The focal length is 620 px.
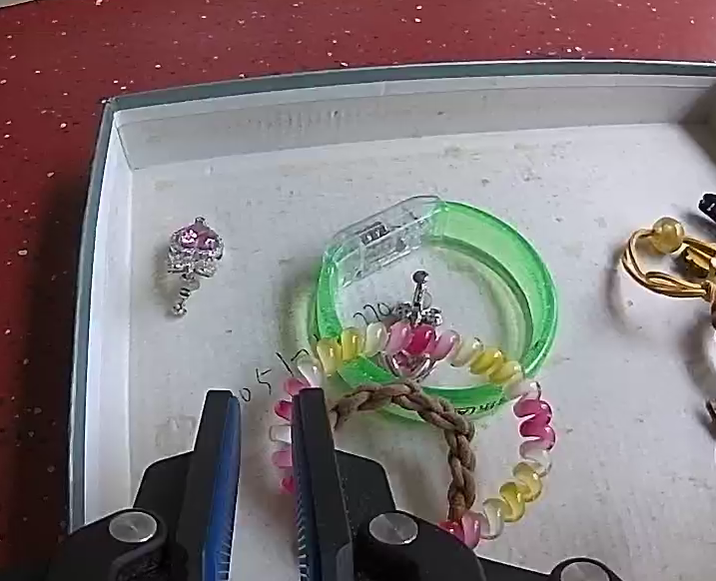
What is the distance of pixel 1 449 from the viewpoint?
0.159 meters

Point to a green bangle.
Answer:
[521,267]

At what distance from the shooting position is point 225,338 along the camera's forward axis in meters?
0.184

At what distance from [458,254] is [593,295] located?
50 mm

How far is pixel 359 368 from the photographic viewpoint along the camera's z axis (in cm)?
16.1

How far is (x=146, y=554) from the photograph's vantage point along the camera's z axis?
73 millimetres

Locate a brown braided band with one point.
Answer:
[457,446]

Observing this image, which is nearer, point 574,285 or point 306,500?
point 306,500

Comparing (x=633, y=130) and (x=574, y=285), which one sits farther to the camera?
(x=633, y=130)

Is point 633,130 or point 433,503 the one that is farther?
point 633,130

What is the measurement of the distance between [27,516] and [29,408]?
36 millimetres

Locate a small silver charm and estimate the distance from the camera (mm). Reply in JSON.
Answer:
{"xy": [193, 258], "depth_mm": 193}

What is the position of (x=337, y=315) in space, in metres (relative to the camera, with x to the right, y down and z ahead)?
(-0.006, 0.007, 0.178)

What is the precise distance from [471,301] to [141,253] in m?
0.112

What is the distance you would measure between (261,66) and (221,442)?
0.725 feet

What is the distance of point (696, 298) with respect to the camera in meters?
0.205

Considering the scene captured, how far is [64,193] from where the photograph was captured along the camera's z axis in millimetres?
223

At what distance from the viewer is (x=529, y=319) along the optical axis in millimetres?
185

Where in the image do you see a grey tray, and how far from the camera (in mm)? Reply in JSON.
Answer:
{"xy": [103, 208], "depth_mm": 178}

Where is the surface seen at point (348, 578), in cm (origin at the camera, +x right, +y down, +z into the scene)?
(0.0, 3.9, 7.7)

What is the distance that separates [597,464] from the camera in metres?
0.167

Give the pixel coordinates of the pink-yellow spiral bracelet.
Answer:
[521, 466]
